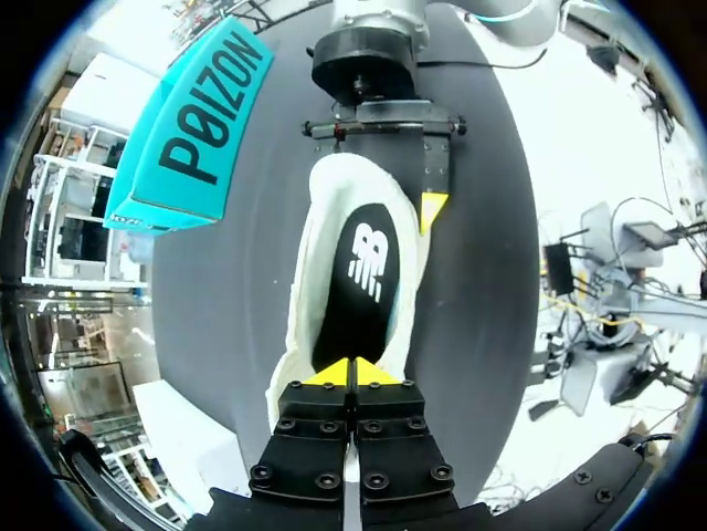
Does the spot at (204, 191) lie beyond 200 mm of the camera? Yes
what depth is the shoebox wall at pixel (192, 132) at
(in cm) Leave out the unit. 22.2
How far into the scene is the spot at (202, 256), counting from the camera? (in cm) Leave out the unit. 32.1
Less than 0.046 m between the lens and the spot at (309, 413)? No
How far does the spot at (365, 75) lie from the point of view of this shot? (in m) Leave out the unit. 0.115
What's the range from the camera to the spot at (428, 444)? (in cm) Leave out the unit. 5.7
